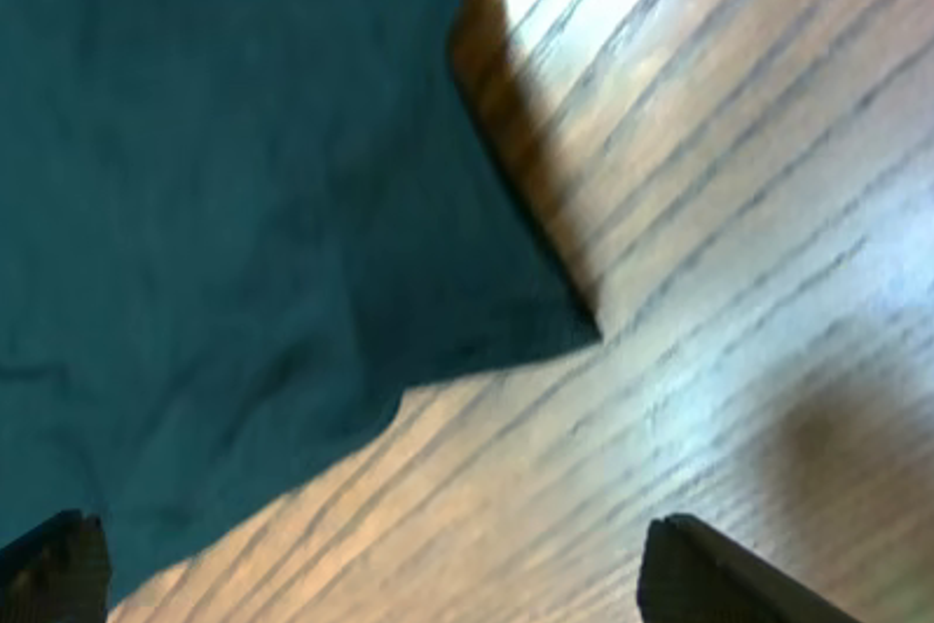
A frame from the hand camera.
how to center the jaws on the black cloth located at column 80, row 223? left or right, up or down, how much
Move 75 millimetres to the left and 3 millimetres up to align with the black cloth.

How far does the hand have to reach forward to get level with the black cloth?
About 110 millimetres, forward only.

